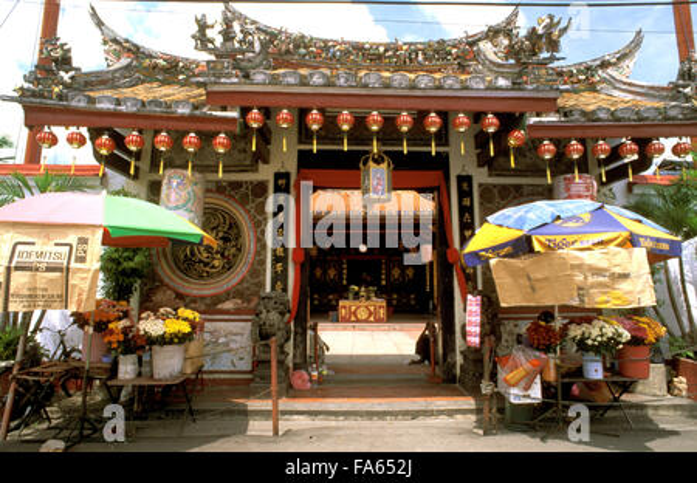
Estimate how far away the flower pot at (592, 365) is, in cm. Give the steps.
Opposite edges: (592, 353), (592, 380)
Physical size ≈ 34.8 cm
Size in the image = 380 − 353 = 27 px
Focal length ≈ 370 px
Distance = focal length × physical size ÷ size in the image = 370 × 34.8 ÷ 27 = 476.9 cm
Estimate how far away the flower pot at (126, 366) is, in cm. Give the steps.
Opposite edges: (127, 354), (127, 379)
Physical size ≈ 31.7 cm
Size in the image = 379 − 354 = 25 px
Distance = focal length × physical size ÷ size in the image = 370 × 31.7 ÷ 25 = 469.2 cm
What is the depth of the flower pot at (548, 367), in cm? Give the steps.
Opposite edges: (549, 355), (549, 382)
Physical size ≈ 35.3 cm
Size in the image = 382 − 355 = 27 px
Distance = focal length × physical size ÷ size in the image = 370 × 35.3 ÷ 27 = 483.7 cm
